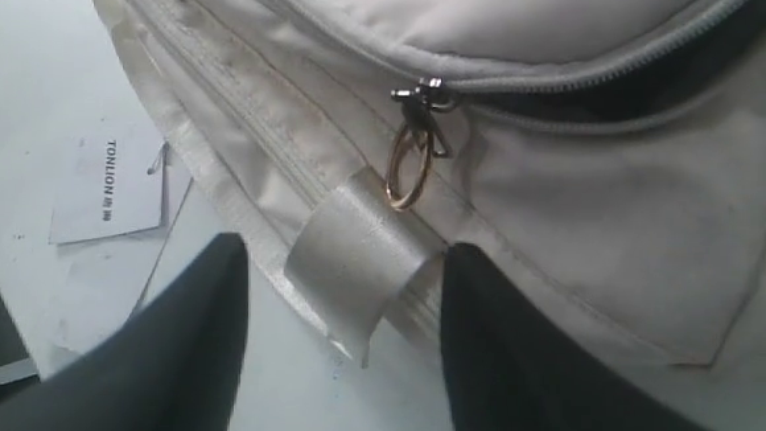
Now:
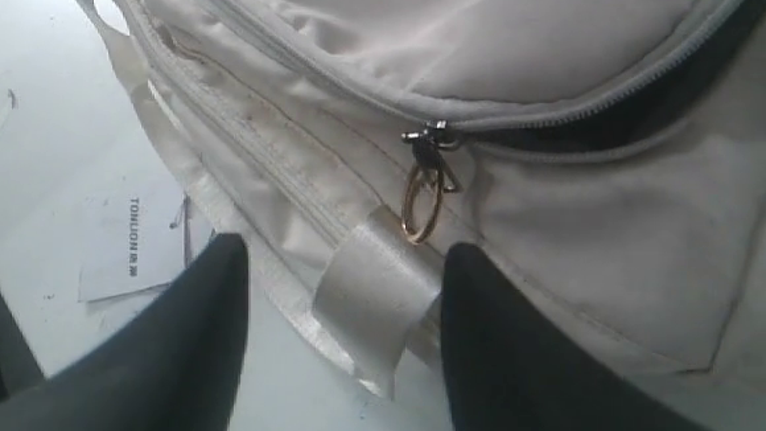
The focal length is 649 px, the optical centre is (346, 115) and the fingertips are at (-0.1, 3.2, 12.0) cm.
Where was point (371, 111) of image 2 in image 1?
[360, 63]
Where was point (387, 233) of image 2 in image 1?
[369, 197]
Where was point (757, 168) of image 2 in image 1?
out of view
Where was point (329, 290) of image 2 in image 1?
[304, 253]
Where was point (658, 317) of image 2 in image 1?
[658, 308]
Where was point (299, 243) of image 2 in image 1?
[276, 200]
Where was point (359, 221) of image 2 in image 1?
[340, 182]
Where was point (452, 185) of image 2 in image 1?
[442, 150]
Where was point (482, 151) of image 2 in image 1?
[478, 114]
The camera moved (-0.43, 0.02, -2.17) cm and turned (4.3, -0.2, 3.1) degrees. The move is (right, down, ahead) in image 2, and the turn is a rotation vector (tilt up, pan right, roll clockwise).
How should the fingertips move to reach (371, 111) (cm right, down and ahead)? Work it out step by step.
Same point in image 1: (360, 63)
Lens distortion: small, but the shift is too small to rely on once the turn is undone
Estimated depth ≈ 22.7 cm
Right of the camera = (x − centre x) × depth ÷ focal length = (371 − 346) × 22.7 ÷ 649 = 0.9 cm
Down from the camera = (y − centre y) × depth ÷ focal length = (111 − 115) × 22.7 ÷ 649 = -0.1 cm
Offset = (right, down, depth) − fingertips = (0.9, -0.1, 22.7) − (-0.1, 3.2, 12.0) = (1.0, -3.3, 10.7) cm
Is that point where the fingertips would close? no
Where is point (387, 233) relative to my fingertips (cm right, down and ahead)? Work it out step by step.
Same point in image 1: (369, 197)
Lens distortion: small
Without the rotation = (369, 197) rotated by (-4.3, 0.2, -3.1) degrees = (377, 246)
Disparity in y = 246 − 233 = 13 px
Pixels from centre = 246 − 115 = 131 px
Depth = (focal length × move down − pixels from centre × move ahead) ÷ disparity = (649 × 0.02 − 131 × (-2.17)) ÷ 13 = (12.98 − (-284.27)) ÷ 13 = 297.25 ÷ 13 = 22.9 cm
Right of the camera = (x − centre x) × depth ÷ focal length = (387 − 346) × 22.9 ÷ 649 = 1.4 cm
Down from the camera = (y − centre y) × depth ÷ focal length = (233 − 115) × 22.9 ÷ 649 = 4.2 cm
Offset = (right, down, depth) − fingertips = (1.4, 4.2, 22.9) − (-0.1, 3.2, 12.0) = (1.5, 1.0, 10.9) cm
Is that point where the fingertips would close? no
